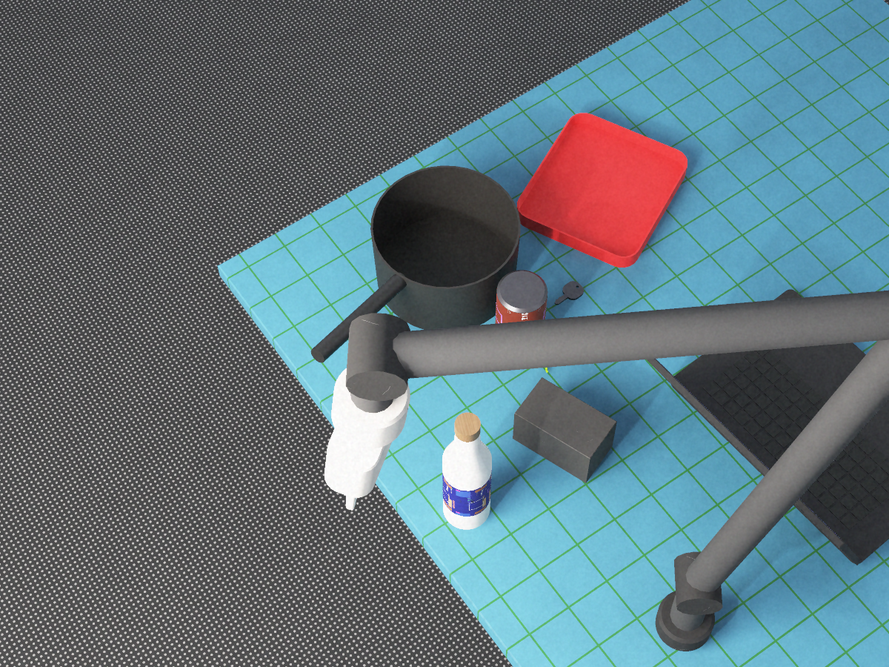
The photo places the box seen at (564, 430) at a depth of 195 cm.
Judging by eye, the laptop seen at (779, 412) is 203 cm from the camera.
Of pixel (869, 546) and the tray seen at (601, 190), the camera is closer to pixel (869, 546).
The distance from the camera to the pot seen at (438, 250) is 217 cm.
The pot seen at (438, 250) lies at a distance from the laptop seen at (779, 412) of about 52 cm.
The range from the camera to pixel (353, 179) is 323 cm.
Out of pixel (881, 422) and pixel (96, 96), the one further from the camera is pixel (96, 96).
